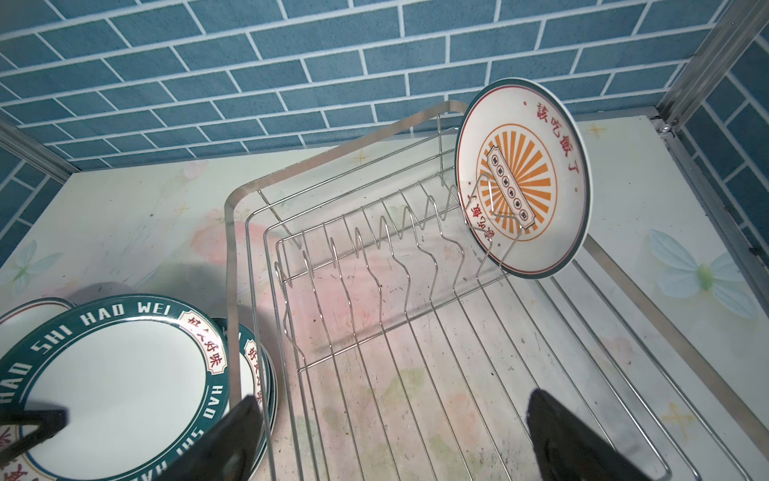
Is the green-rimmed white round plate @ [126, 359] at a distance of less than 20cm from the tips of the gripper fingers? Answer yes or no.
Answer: No
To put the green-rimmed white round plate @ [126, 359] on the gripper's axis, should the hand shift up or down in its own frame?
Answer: down
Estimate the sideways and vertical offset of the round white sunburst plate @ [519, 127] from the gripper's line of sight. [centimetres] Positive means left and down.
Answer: (-11.9, -7.1)
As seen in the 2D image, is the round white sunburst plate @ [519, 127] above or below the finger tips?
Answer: Above
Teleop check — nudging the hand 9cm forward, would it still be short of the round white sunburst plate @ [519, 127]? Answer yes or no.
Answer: Yes
